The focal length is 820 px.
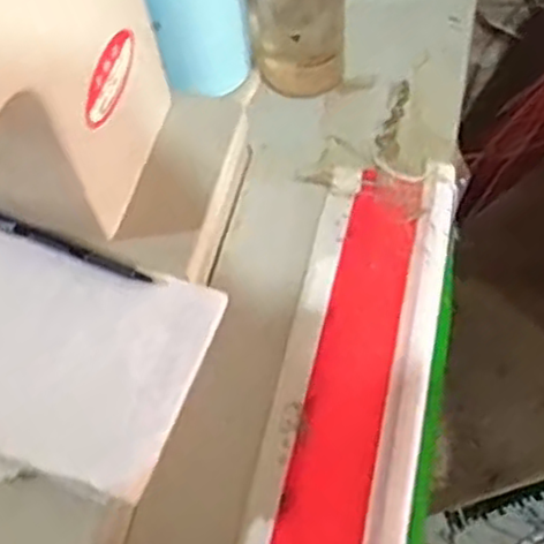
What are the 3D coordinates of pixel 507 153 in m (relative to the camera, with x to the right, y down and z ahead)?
(0.306, -0.153, 1.043)

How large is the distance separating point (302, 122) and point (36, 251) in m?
0.23

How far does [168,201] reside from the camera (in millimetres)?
528

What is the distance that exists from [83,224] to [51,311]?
0.183ft

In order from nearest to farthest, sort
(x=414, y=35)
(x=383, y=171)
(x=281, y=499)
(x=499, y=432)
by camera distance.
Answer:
(x=281, y=499), (x=383, y=171), (x=414, y=35), (x=499, y=432)

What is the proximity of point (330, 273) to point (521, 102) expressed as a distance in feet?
1.88

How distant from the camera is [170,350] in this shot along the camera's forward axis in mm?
471

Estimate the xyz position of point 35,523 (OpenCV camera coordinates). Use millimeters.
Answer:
(-119, 126, 431)

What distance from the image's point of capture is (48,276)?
0.49m

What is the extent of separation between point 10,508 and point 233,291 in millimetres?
196

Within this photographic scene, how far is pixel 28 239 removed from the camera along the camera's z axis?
50.3 centimetres

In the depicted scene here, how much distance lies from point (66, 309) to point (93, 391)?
0.05 meters

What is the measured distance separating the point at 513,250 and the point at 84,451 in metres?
0.76

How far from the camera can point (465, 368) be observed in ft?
3.50

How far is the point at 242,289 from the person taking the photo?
0.56 m

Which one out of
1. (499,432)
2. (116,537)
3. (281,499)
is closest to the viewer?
(116,537)

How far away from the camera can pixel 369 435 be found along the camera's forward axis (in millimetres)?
488

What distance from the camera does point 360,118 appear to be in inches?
24.53

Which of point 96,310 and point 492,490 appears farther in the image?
point 492,490

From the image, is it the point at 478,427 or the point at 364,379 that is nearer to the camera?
the point at 364,379

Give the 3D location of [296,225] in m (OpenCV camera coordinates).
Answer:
(0.018, -0.033, 0.576)

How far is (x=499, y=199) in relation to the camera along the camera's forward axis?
1.05 metres

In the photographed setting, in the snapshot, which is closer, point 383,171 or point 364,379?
point 364,379
